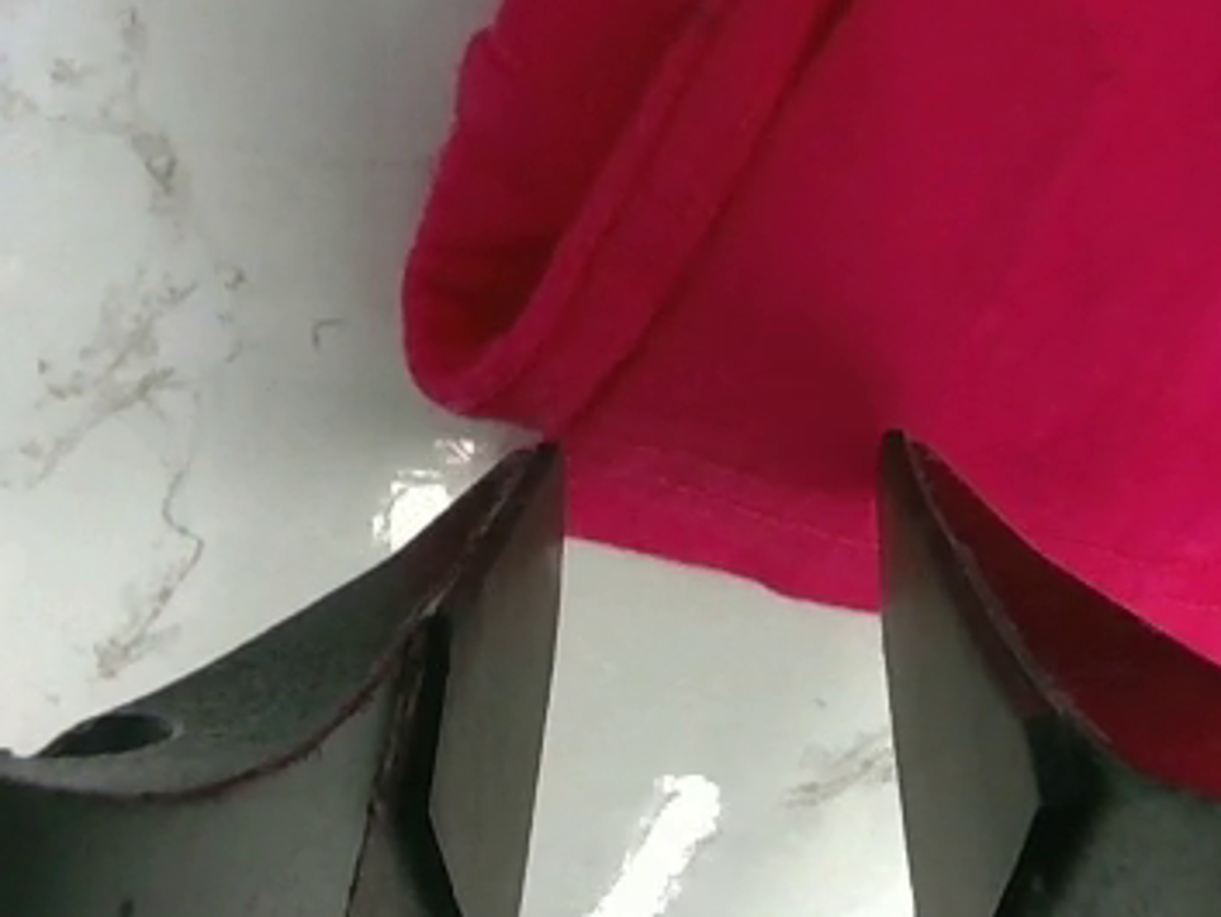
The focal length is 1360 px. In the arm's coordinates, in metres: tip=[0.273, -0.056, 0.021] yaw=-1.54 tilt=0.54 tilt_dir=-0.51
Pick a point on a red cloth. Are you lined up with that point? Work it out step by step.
Red cloth: pixel (1188, 46)
Where the gripper would land: (692, 441)
Gap right in the image ≈ 0.056 m
Gap up in the image ≈ 0.042 m
Image right, in the arm's axes = (cos(yaw), sin(yaw)) = (cos(-1.54), sin(-1.54)) = (0.031, -1.000)
Image up, in the arm's axes = (-sin(yaw), cos(yaw)) = (1.000, 0.031)
Move = gap right × image right + gap up × image up = 0.056 × (0.031, -1.000) + 0.042 × (1.000, 0.031) = (0.044, -0.055) m
Target = tip + move = (0.273, -0.056) + (0.044, -0.055) = (0.317, -0.111) m
Distance to move = √(0.044² + (-0.055)²) = 0.070 m
Lined up (within 0.02 m)? 0.070 ≥ 0.02, so no
